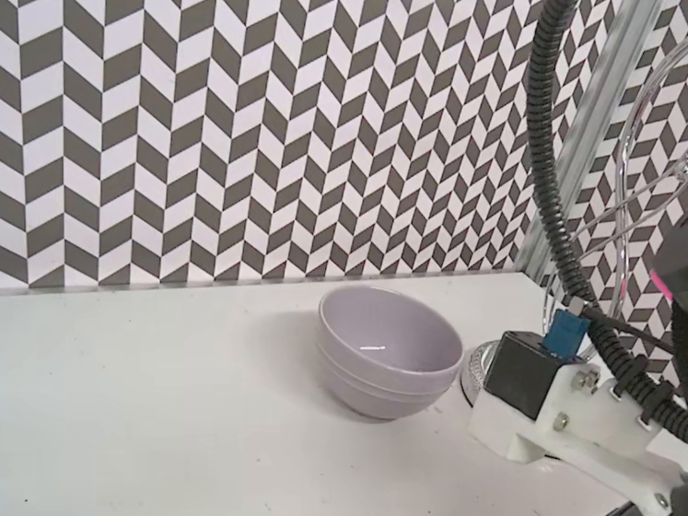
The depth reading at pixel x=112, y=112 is 20.2 inches.
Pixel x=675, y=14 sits 30.3 inches from the camera.
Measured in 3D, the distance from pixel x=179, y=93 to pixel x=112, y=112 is 2.1 inches.
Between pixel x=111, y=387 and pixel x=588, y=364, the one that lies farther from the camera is pixel x=111, y=387.
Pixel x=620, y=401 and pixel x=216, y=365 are 13.1 inches apart.
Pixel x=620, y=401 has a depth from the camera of 9.0 inches.
